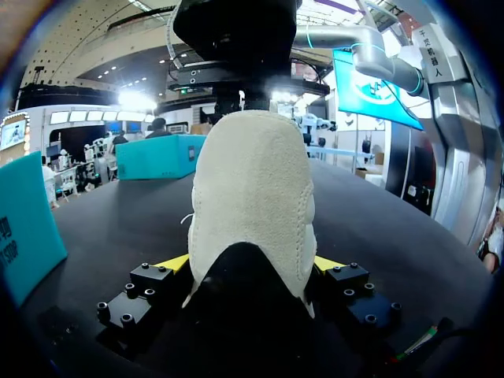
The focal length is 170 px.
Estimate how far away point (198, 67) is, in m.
0.098
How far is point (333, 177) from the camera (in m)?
0.531
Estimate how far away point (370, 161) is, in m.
2.301
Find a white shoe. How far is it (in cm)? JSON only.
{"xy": [253, 190], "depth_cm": 7.2}
